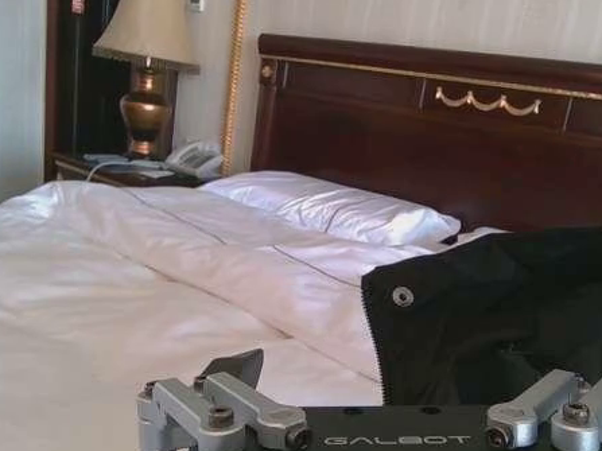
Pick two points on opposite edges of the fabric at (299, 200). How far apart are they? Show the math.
Physical size ≈ 80.6 cm
Edge pixels: (218, 180), (448, 238)
Apparent size = √((448 − 218)² + (238 − 180)²) = 237 px
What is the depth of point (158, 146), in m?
2.439
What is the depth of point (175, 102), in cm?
256.0
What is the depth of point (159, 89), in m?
2.336
